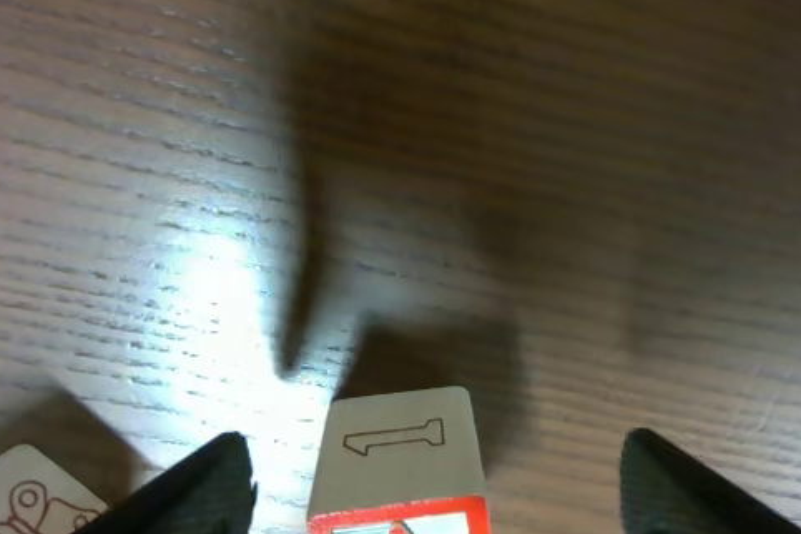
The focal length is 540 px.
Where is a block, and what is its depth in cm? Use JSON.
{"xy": [398, 511], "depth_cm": 8.6}
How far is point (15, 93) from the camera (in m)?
0.086
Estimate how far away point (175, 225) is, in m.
0.096
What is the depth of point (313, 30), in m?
0.084
